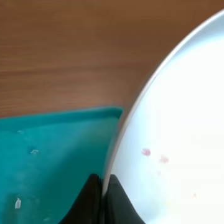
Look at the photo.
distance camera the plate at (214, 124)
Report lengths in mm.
127 mm

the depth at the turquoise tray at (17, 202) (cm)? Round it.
26 cm

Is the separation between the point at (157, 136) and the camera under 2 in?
no

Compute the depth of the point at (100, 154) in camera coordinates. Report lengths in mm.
302 mm

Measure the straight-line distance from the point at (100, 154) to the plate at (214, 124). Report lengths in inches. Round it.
8 in

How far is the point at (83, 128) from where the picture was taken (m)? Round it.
0.31 m

